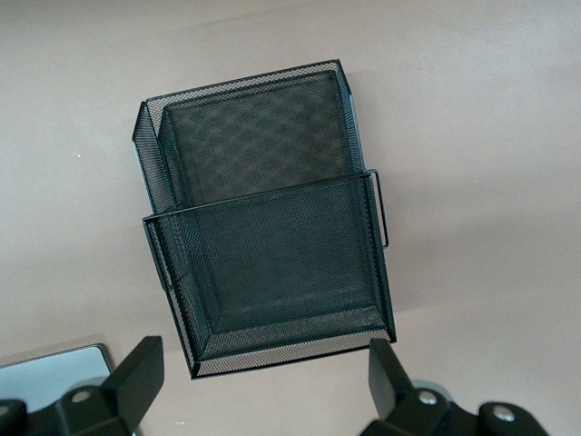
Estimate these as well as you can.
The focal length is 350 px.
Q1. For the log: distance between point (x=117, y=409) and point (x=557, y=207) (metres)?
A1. 0.619

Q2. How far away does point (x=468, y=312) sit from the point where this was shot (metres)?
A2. 0.559

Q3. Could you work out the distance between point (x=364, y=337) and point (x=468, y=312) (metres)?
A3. 0.239

